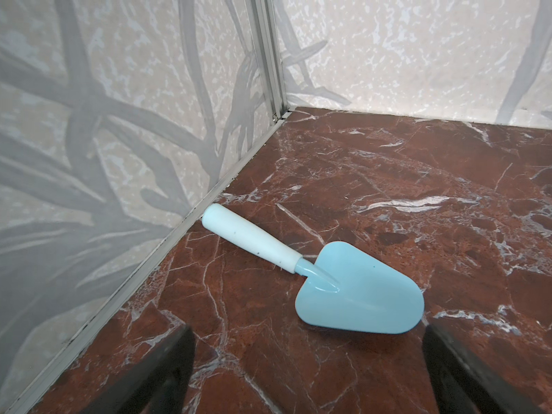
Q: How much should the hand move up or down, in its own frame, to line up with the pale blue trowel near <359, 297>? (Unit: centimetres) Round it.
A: down 5
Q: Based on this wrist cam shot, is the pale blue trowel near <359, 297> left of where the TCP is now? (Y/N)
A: N
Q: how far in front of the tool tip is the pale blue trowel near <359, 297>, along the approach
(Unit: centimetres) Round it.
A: 7
